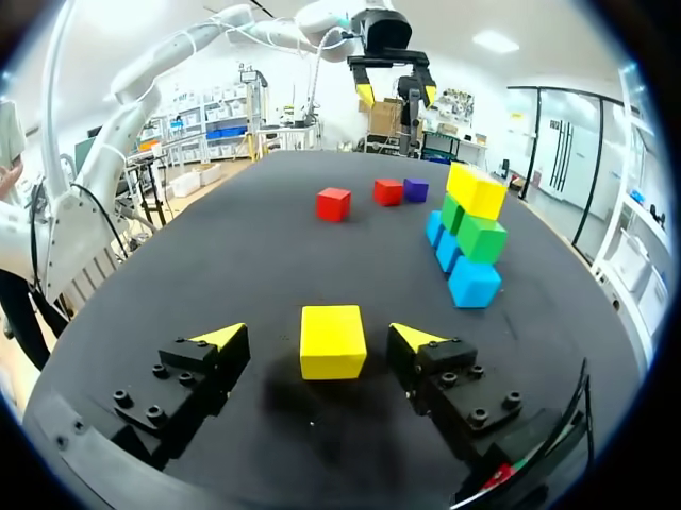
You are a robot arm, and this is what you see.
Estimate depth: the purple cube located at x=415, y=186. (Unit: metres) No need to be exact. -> 0.31 metres
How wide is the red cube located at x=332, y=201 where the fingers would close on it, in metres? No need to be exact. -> 0.04 metres
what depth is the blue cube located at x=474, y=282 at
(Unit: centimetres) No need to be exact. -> 13 centimetres
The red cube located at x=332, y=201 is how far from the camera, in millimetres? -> 246 millimetres
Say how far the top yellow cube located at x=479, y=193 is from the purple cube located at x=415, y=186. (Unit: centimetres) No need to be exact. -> 18 centimetres
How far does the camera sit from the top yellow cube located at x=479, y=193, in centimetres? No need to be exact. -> 14 centimetres
